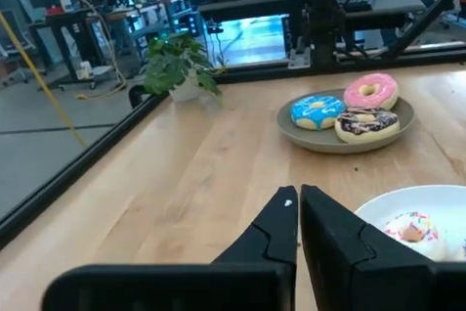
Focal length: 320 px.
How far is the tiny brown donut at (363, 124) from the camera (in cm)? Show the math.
Real span ≈ 8.3 cm
Edges: (335, 125), (399, 125)
Span in the image = 399 - 335 = 64 px
Distance = focal length × real span / span in the image = 320 × 8.3 / 64 = 41.5 cm
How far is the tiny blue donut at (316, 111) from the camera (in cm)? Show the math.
Real span ≈ 7.6 cm
Edges: (291, 112), (340, 112)
Span in the image = 340 - 291 = 49 px
Distance = focal length × real span / span in the image = 320 × 7.6 / 49 = 49.6 cm
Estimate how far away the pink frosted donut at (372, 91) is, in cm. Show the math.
Real span ≈ 8.0 cm
Edges: (346, 89), (398, 92)
Span in the image = √((398 - 346)² + (92 - 89)²) = 52 px
Distance = focal length × real span / span in the image = 320 × 8.0 / 52 = 49.2 cm
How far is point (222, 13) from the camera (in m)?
1.17
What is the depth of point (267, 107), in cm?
60.4
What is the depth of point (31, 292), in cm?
28.8
